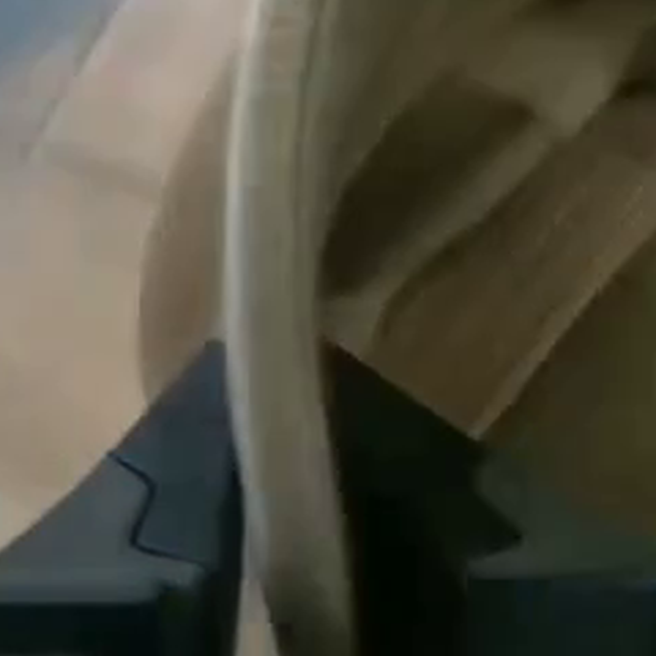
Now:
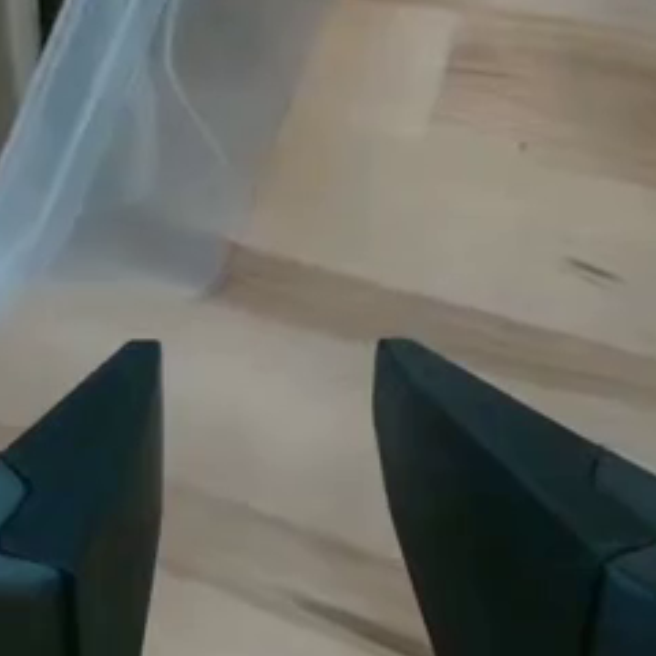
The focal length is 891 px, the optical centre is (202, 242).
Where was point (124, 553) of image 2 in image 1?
on the gripper
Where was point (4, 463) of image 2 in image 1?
on the gripper
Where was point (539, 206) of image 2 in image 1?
out of view
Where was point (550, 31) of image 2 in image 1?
out of view
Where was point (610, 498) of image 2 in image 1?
on the gripper
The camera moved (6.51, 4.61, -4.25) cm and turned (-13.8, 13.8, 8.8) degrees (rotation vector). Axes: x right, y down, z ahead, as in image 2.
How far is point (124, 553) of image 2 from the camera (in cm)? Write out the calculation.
In image 1: it moves with the camera, so can't triangulate
Depth ≈ 7.5 cm
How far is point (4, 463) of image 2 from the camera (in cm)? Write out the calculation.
In image 1: it moves with the camera, so can't triangulate
Depth ≈ 7.1 cm
